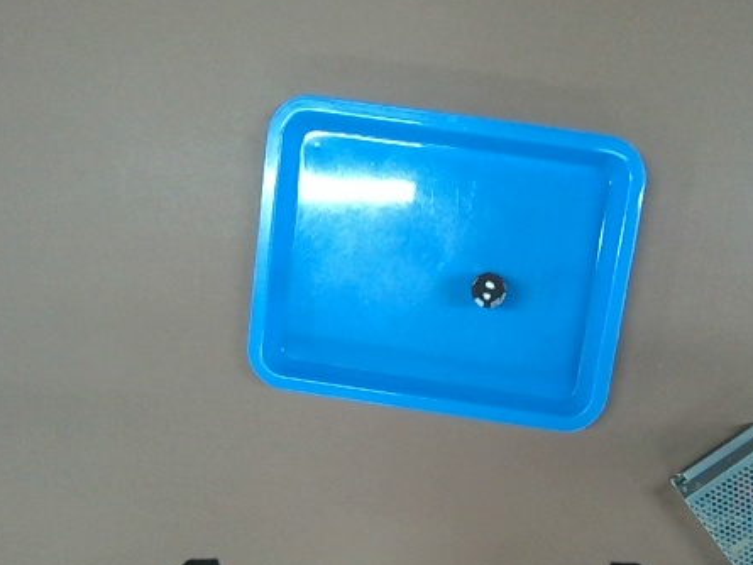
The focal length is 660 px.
the blue tray_width	332 millimetres
distance from camera to the blue tray	603 millimetres
